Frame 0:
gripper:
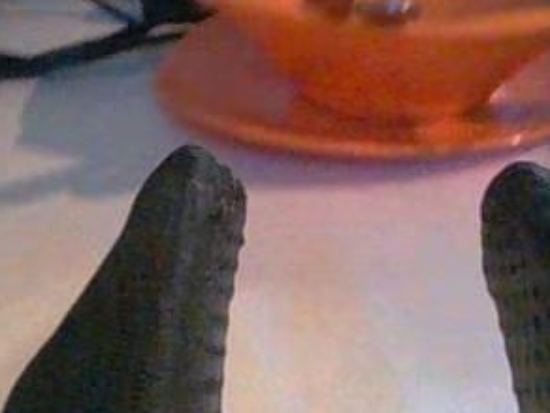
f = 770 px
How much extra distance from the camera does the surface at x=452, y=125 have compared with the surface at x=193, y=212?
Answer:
23.6 cm
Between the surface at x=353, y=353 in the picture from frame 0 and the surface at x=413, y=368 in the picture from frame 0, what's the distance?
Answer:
1.6 cm
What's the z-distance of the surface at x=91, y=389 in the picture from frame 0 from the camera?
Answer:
6.4 cm
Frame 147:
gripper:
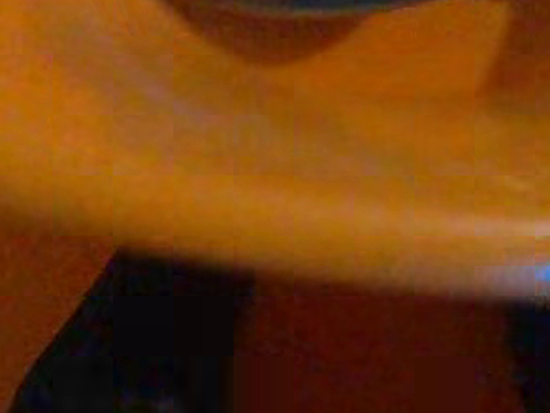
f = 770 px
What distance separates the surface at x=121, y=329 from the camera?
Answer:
6.9 cm
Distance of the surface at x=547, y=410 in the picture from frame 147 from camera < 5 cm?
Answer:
no
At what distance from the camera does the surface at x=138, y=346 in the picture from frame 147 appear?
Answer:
7.0 cm
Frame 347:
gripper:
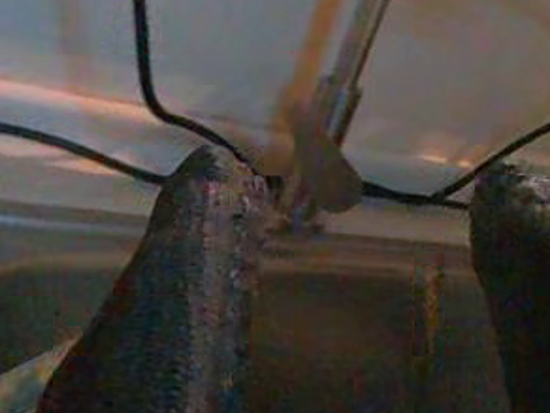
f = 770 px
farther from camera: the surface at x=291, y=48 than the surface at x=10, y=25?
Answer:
yes
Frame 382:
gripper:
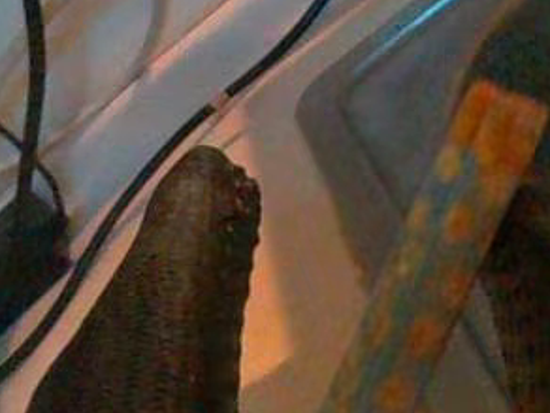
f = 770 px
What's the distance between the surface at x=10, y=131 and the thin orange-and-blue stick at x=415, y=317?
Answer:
36.0 cm
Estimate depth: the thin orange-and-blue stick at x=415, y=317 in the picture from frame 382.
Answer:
8.7 cm
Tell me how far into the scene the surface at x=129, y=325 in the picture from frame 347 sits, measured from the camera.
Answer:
6.7 cm
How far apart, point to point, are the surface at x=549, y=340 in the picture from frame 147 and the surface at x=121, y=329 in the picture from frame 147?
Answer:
4.1 cm
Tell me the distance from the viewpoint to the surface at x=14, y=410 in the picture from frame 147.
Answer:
6.7 cm
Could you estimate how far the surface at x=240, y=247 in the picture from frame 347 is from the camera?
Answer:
8.1 cm
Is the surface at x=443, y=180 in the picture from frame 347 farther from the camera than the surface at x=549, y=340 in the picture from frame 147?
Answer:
yes
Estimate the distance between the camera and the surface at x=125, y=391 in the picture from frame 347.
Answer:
6.2 cm
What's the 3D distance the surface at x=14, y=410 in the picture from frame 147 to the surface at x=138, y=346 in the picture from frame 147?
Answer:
1.2 cm
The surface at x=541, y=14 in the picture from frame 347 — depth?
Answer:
54.8 cm
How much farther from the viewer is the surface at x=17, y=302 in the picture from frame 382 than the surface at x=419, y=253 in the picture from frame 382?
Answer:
31.7 cm
